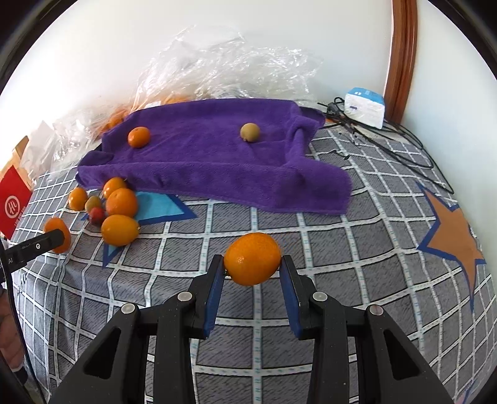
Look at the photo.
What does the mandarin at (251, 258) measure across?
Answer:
Roughly 3.4 centimetres
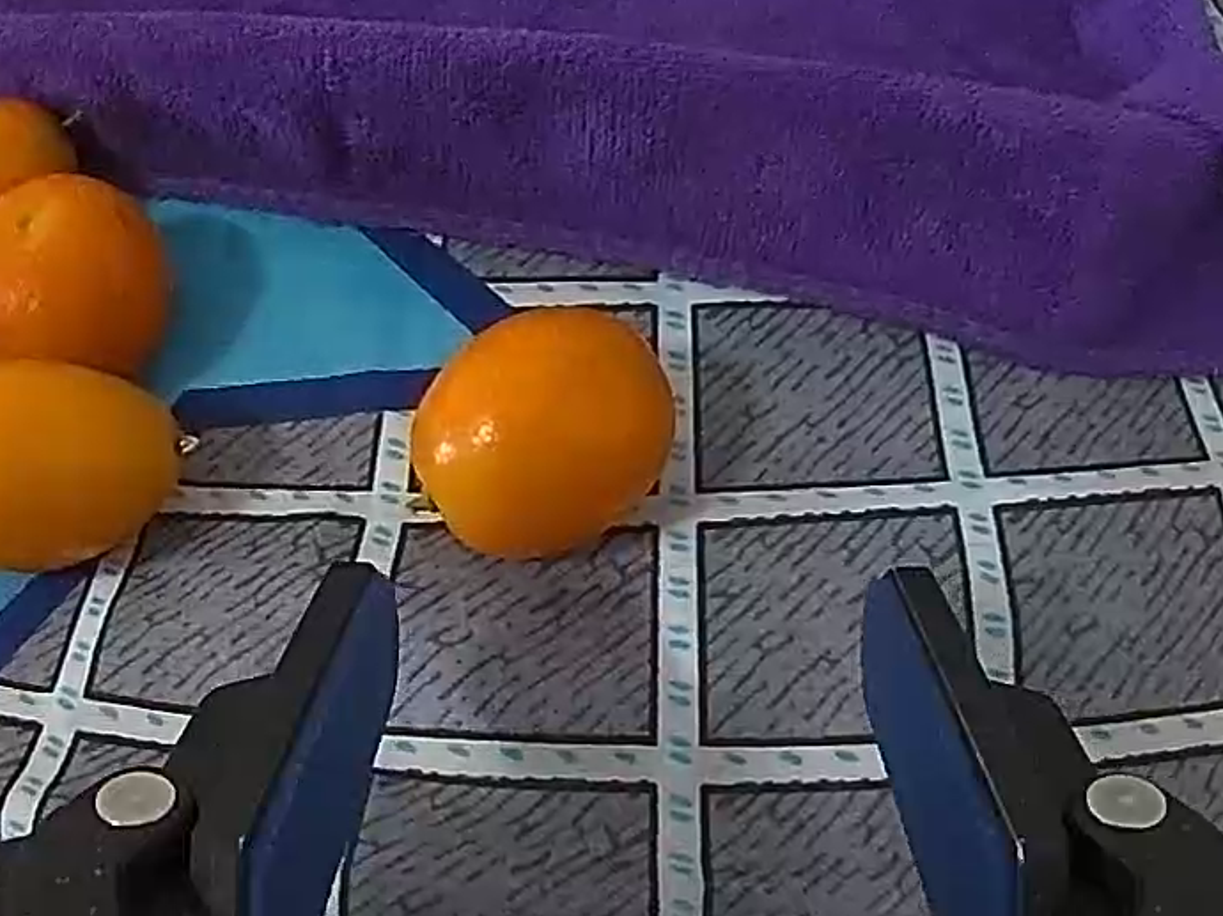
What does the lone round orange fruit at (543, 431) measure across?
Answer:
Roughly 3.6 centimetres
